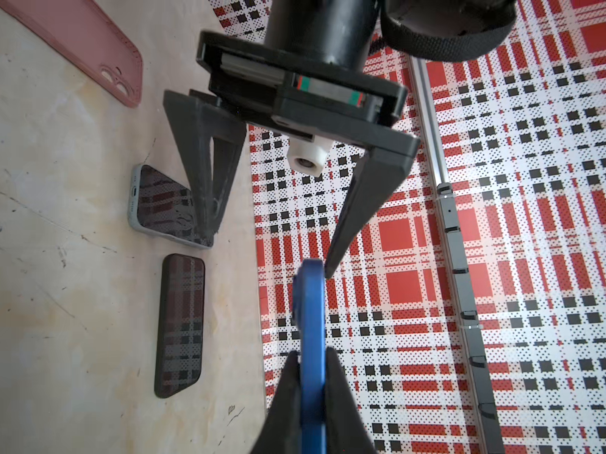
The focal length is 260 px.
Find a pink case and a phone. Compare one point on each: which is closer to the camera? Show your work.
Pink case: pixel (73, 25), depth ≈ 23.2 cm
Phone: pixel (162, 215), depth ≈ 30.4 cm
Compare the depths: 23.2 < 30.4
Closer: pink case
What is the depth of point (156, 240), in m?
0.304
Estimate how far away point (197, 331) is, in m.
0.340
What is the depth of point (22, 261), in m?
0.177
